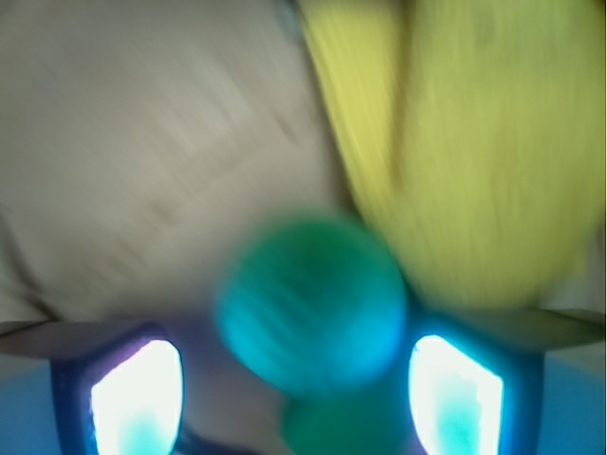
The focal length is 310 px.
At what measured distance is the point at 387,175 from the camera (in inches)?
2.75

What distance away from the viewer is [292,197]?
0.077 m

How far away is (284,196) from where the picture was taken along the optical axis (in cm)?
7.7

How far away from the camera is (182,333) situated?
79 millimetres

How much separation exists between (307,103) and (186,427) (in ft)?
0.295

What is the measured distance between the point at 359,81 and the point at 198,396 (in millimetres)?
87

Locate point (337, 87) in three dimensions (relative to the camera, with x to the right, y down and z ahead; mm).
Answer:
(11, -32, 67)

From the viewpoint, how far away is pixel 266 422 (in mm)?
83

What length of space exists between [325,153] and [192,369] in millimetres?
65

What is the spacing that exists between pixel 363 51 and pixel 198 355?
0.082 metres

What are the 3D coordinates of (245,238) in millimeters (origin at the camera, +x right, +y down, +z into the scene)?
(-11, 2, 77)

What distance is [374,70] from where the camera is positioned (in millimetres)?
66

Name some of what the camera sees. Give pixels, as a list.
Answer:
- yellow cloth (473, 143)
- green block (338, 427)
- round green ball (311, 303)

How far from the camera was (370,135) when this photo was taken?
69 mm

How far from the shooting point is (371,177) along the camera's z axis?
0.070 meters
